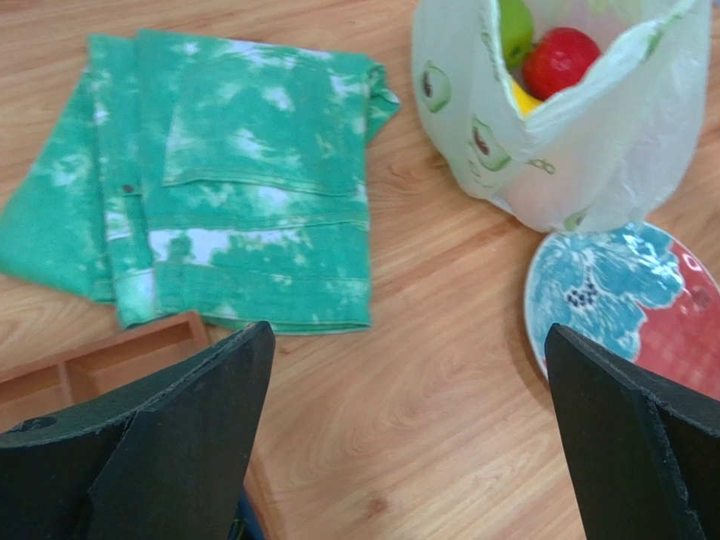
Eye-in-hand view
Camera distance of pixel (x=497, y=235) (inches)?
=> 18.5 inches
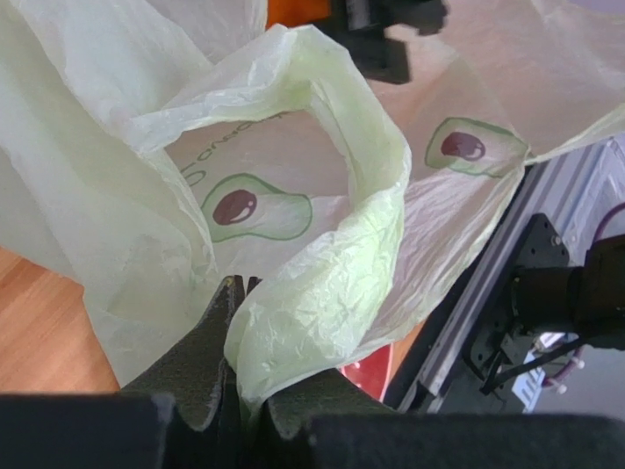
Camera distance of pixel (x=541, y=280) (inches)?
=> 22.3 inches
